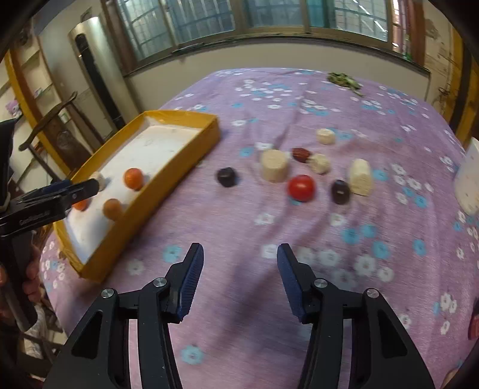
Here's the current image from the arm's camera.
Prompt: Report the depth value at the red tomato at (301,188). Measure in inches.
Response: About 7.3 in.

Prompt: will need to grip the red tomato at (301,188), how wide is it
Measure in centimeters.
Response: The red tomato at (301,188): about 3.0 cm.

